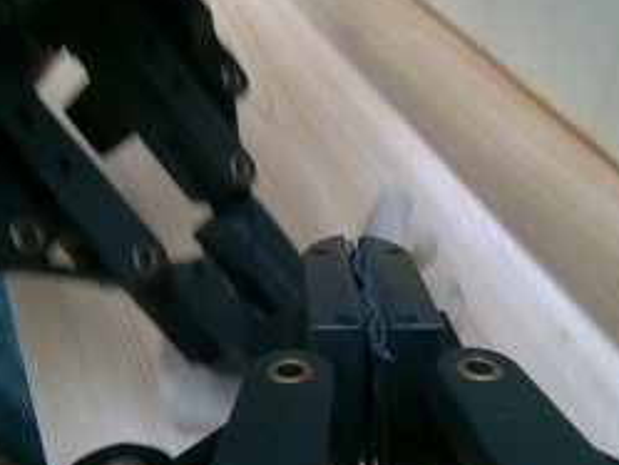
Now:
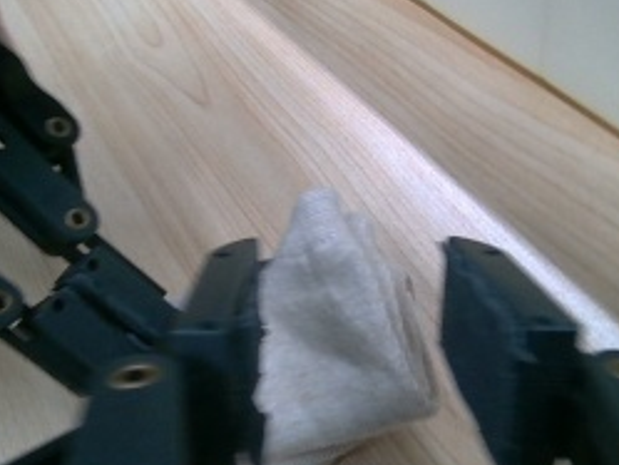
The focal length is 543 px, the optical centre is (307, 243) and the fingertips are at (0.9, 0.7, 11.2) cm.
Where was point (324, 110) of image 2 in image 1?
[382, 138]
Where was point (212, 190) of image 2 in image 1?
[273, 202]
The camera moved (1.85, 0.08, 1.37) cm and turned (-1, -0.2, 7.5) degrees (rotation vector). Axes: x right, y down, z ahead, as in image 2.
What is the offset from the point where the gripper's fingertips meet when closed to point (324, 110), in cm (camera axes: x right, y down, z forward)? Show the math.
Match in image 1: (382, 138)
Lens distortion: small
With the camera's turn undone = (382, 138) rotated by (1, 0.2, -7.5) degrees = (369, 119)
Shift in x = 369 − 324 = 45 px
Pixels from centre = 369 − 307 = 62 px
Depth = (focal length × move right − pixels from centre × move ahead) ÷ shift = (543 × 1.85 − 62 × 1.37) ÷ 45 = (1004.55 − 84.94) ÷ 45 = 919.61 ÷ 45 = 20.4 cm
Right of the camera = (x − centre x) × depth ÷ focal length = (324 − 307) × 20.4 ÷ 543 = 0.6 cm
Down from the camera = (y − centre y) × depth ÷ focal length = (110 − 243) × 20.4 ÷ 543 = -5.0 cm
Offset = (right, down, depth) − fingertips = (0.6, -5.0, 20.4) − (0.9, 0.7, 11.2) = (-0.3, -5.7, 9.2) cm
Is that point where the fingertips would close? no
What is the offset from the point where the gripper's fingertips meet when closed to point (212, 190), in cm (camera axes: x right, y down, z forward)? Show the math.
Match in image 1: (273, 202)
Lens distortion: small
With the camera's turn undone = (273, 202) rotated by (1, 0.2, -7.5) degrees = (269, 197)
Shift in x = 269 − 212 = 57 px
Pixels from centre = 269 − 307 = -38 px
Depth = (focal length × move right − pixels from centre × move ahead) ÷ shift = (543 × 1.85 − (-38) × 1.37) ÷ 57 = (1004.55 − (-52.06)) ÷ 57 = 1056.61 ÷ 57 = 18.5 cm
Right of the camera = (x − centre x) × depth ÷ focal length = (212 − 307) × 18.5 ÷ 543 = -3.2 cm
Down from the camera = (y − centre y) × depth ÷ focal length = (190 − 243) × 18.5 ÷ 543 = -1.8 cm
Offset = (right, down, depth) − fingertips = (-3.2, -1.8, 18.5) − (0.9, 0.7, 11.2) = (-4.1, -2.5, 7.3) cm
Is that point where the fingertips would close? no
